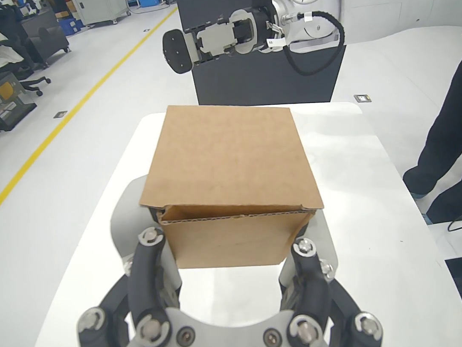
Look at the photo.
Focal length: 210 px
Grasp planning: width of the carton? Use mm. 83
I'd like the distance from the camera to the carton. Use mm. 107
